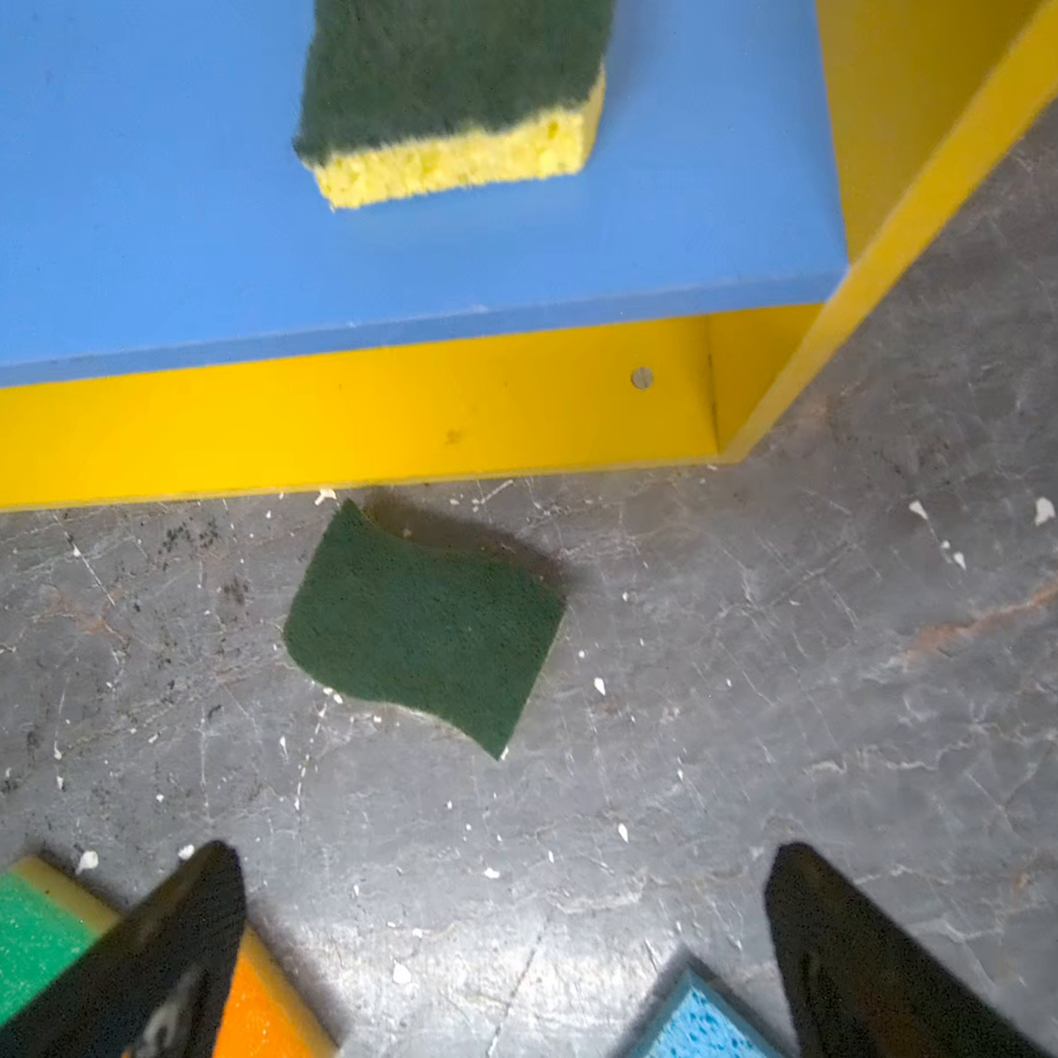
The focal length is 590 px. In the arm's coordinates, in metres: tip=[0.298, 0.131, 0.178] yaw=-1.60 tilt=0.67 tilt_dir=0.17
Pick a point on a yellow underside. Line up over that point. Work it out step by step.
Yellow underside: at (540, 148)
Spot straight below the gripper: (561, 729)
Error right in the image ≈ 0.007 m (measured parallel to the ground, though from here the point appears left of the landing spot)
Error up in the image ≈ 0.136 m
Image right, in the arm's axes = (cos(yaw), sin(yaw)) = (cos(-1.60), sin(-1.60)) = (-0.029, -1.000)
Image up, in the arm's axes = (-sin(yaw), cos(yaw)) = (1.000, -0.029)
Move = error right · image right + error up · image up = 0.007 · (-0.029, -1.000) + 0.136 · (1.000, -0.029) = (0.136, -0.011) m
Target = tip + move = (0.298, 0.131) + (0.136, -0.011) = (0.434, 0.120) m
Distance to move = √(0.136² + (-0.011)²) = 0.136 m
Lined up before the move (within 0.02 m)? 0.136 ≥ 0.02, so no
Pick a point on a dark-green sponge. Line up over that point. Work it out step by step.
Dark-green sponge: at (423, 629)
Spot straight below the gripper: (561, 729)
Error right in the image ≈ -0.055 m
Error up in the image ≈ 0.039 m
Image right, in the arm's axes = (cos(yaw), sin(yaw)) = (cos(-1.60), sin(-1.60)) = (-0.029, -1.000)
Image up, in the arm's axes = (-sin(yaw), cos(yaw)) = (1.000, -0.029)
Move = error right · image right + error up · image up = -0.055 · (-0.029, -1.000) + 0.039 · (1.000, -0.029) = (0.041, 0.054) m
Target = tip + move = (0.298, 0.131) + (0.041, 0.054) = (0.339, 0.185) m
Distance to move = √(0.041² + 0.054²) = 0.068 m
Lined up before the move (within 0.02 m)? 0.068 ≥ 0.02, so no
